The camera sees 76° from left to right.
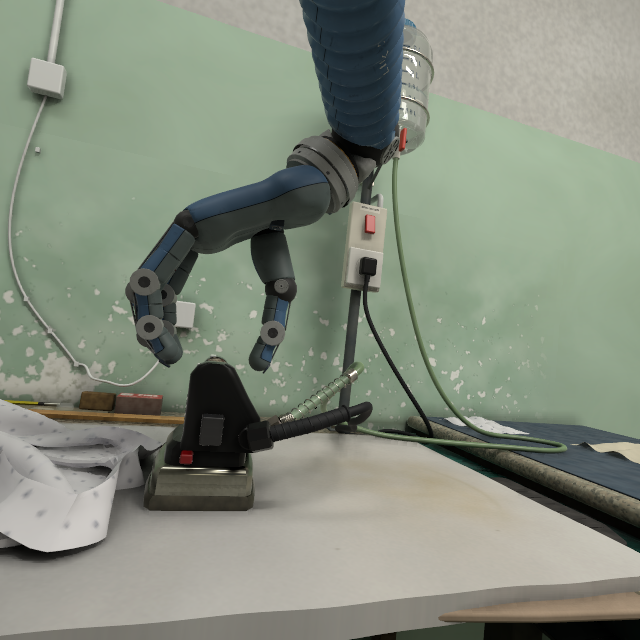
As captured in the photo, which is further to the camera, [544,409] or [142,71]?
[544,409]

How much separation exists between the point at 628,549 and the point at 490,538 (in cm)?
14.1

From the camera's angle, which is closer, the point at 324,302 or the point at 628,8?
the point at 324,302

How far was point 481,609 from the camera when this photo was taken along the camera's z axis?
294 mm

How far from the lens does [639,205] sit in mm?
1385

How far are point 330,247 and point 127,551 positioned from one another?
838 mm

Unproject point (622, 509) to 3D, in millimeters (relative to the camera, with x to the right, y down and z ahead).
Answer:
(407, 255, 546)

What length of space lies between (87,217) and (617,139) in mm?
1619

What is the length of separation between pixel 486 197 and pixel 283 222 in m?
0.94

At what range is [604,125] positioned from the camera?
1.34 m

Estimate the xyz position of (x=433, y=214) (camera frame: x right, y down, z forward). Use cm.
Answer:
(31.7, -29.5, 113.4)

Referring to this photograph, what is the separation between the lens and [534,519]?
0.45m

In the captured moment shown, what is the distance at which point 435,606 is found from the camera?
11.22 inches

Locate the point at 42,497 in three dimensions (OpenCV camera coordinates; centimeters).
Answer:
(-20.3, 13.0, 29.8)

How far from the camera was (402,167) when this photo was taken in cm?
110.7

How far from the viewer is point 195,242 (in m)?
0.43

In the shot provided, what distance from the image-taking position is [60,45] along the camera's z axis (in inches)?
33.92

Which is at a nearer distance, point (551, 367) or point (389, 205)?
point (389, 205)

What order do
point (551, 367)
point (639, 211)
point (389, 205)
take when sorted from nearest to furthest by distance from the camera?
point (389, 205) → point (551, 367) → point (639, 211)

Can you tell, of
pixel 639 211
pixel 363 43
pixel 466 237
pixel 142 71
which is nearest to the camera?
pixel 363 43

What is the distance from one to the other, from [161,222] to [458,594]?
2.881 ft

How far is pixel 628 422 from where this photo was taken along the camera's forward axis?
1.35m

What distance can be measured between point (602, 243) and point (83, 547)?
1.56 m
